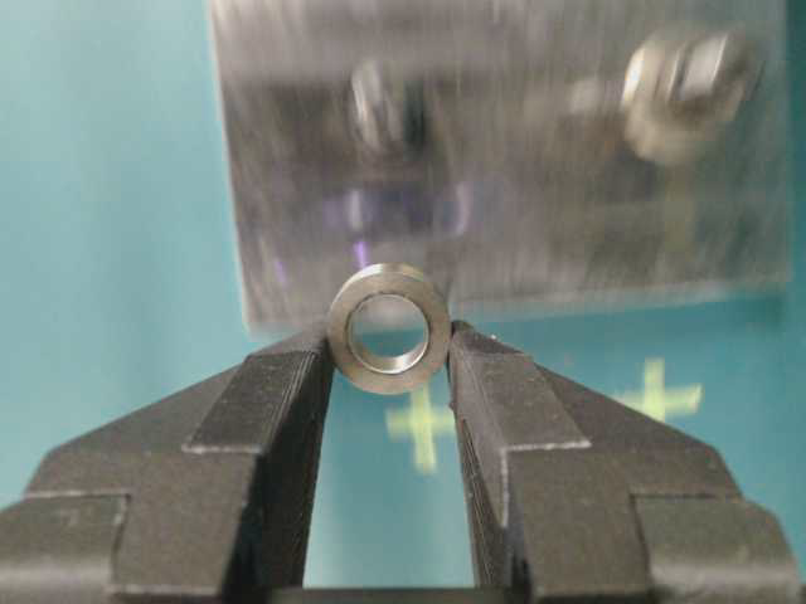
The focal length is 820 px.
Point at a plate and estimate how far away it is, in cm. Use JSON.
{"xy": [504, 165], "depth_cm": 22.3}
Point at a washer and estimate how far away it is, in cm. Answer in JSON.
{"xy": [388, 327], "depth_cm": 23.3}
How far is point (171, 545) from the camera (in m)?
0.078
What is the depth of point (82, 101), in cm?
24.4
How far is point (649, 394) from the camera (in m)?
0.256
